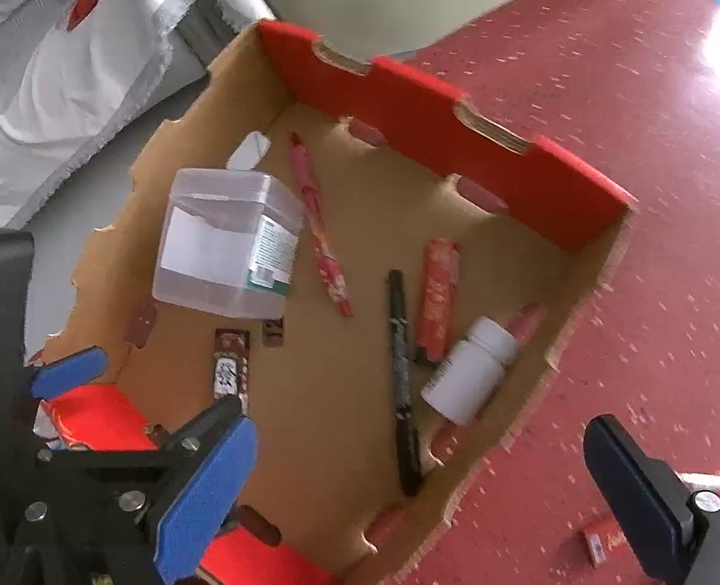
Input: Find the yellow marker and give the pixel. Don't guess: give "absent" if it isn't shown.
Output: absent
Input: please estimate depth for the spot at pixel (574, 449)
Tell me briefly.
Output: Looks like 8.1 inches.
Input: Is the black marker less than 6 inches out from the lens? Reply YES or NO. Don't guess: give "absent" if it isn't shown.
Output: NO
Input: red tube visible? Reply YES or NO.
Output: YES
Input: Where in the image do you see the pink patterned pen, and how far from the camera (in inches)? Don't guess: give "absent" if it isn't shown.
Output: (320, 229), 10.0 inches
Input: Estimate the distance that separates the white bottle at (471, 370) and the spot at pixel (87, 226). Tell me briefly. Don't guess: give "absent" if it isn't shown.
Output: I get 45.1 inches.
